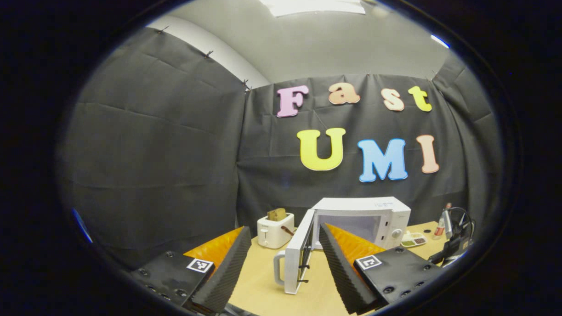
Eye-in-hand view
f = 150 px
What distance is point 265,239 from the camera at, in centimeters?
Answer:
62.0 cm
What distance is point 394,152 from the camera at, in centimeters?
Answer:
78.4 cm
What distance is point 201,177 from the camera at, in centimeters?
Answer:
84.7 cm
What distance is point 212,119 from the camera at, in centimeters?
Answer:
98.3 cm
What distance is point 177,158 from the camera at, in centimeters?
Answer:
71.5 cm
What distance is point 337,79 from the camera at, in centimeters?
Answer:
106.9 cm
